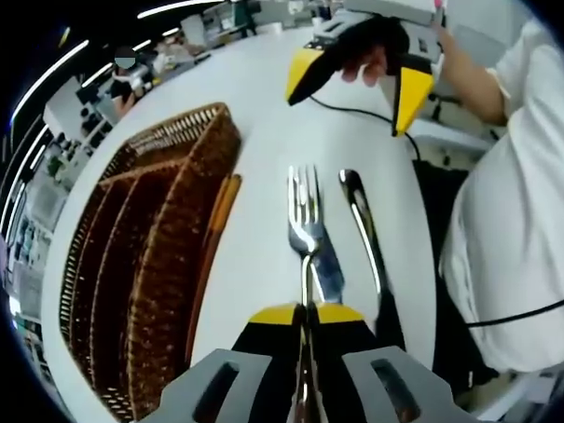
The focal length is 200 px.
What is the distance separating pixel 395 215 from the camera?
13.7 centimetres

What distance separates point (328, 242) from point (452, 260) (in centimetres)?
18.4

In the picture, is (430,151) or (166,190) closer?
(166,190)

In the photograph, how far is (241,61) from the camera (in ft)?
1.715

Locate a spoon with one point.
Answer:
(364, 235)

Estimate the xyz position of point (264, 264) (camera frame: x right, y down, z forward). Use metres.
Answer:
(-0.013, 0.038, 0.141)

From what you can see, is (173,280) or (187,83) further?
(187,83)

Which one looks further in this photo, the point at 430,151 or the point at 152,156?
the point at 430,151

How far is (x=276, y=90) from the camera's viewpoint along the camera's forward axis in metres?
0.294

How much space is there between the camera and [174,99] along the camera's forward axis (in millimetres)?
459

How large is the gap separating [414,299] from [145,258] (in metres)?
0.181

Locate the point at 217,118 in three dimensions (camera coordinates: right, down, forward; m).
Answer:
(-0.067, -0.094, 0.178)

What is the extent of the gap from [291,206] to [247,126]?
0.150 m

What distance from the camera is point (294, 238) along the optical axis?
14.2cm

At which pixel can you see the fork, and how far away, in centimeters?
(306,235), 14.1 centimeters

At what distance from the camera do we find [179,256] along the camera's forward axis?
0.134 metres

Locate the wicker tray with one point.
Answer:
[142, 261]

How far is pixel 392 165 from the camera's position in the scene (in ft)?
0.533

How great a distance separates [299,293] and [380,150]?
0.155 meters

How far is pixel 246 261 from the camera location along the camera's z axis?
0.146m
